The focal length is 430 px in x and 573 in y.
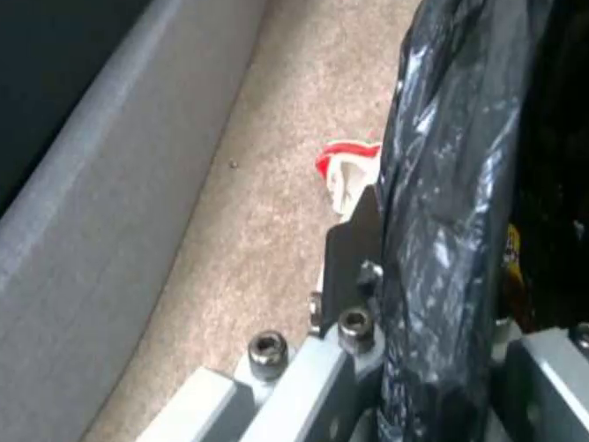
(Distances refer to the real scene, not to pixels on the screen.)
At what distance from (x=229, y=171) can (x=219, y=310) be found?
16.9 cm

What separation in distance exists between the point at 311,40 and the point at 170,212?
0.32m

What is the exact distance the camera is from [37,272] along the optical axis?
1.311 feet

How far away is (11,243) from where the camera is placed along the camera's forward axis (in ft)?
1.28

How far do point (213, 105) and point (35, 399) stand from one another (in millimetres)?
343

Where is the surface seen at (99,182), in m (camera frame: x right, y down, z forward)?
(-0.192, -0.029, 0.446)

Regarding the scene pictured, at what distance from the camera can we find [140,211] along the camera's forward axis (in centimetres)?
49.9

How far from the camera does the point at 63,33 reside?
433mm

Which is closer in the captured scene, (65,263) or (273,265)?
(65,263)

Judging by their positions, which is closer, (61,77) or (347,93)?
(61,77)

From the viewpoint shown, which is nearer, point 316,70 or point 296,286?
point 296,286

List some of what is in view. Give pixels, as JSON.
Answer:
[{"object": "black liner", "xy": [452, 122]}]

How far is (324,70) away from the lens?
0.66 metres

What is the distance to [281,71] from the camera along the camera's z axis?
2.265 feet

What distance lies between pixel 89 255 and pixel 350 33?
448 millimetres

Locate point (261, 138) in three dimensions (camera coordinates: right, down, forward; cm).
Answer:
(-4.6, -8.9, 62.8)

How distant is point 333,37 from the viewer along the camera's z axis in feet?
2.25

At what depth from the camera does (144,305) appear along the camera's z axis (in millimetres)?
517
